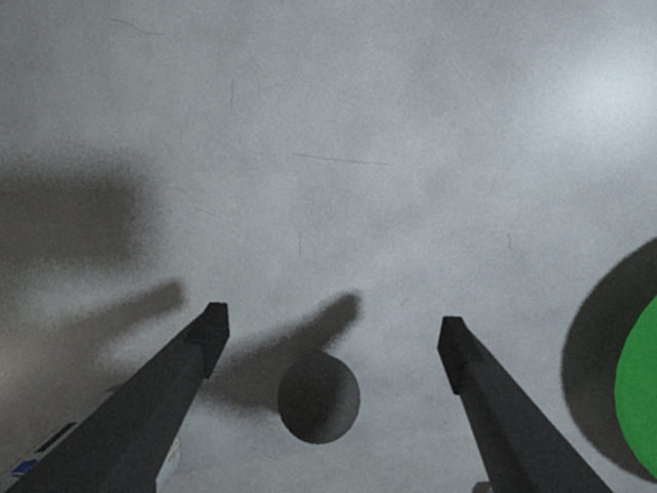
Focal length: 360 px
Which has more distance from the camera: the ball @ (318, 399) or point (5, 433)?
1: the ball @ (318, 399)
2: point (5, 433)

2: point (5, 433)

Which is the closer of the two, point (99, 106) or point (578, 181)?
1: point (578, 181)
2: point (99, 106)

1: point (578, 181)

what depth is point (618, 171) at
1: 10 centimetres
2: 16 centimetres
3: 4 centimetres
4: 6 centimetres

2: 16 centimetres

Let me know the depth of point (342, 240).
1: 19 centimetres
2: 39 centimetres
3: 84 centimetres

1: 19 centimetres

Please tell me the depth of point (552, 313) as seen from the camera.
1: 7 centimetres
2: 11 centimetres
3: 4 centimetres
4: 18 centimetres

4: 18 centimetres

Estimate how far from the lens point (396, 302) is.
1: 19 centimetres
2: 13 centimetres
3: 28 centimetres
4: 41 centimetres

1: 19 centimetres

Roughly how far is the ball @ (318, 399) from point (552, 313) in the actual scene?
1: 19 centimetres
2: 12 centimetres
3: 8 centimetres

2: 12 centimetres

